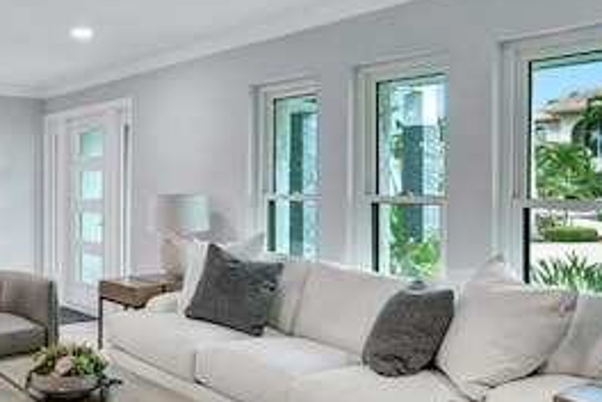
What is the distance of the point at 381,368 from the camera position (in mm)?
2902

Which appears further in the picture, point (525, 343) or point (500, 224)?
point (500, 224)

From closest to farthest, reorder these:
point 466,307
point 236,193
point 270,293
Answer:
point 466,307 → point 270,293 → point 236,193

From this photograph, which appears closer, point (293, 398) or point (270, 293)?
point (293, 398)

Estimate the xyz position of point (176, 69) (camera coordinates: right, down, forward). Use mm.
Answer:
(-995, -1032, 5171)

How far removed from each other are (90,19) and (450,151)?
7.63 ft

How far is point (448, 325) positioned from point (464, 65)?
1.31 m

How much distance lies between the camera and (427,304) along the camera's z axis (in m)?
2.96

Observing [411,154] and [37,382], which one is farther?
[411,154]

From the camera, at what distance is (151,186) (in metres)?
5.48

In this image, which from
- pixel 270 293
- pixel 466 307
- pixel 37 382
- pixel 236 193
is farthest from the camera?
pixel 236 193

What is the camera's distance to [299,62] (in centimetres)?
424

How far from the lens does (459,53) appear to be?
3.48m

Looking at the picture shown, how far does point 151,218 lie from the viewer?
471cm

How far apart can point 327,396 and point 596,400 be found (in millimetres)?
940

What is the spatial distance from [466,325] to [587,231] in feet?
2.66

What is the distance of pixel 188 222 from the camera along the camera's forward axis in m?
4.63

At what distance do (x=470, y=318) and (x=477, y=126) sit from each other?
1.03 metres

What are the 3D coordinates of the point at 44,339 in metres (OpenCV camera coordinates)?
(-1.52, 0.81, 3.78)

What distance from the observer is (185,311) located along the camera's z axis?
3877 millimetres

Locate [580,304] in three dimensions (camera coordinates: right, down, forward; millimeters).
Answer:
(1062, 402, 2858)

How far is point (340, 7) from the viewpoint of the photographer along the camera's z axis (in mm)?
3926

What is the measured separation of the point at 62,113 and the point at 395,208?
4125 mm
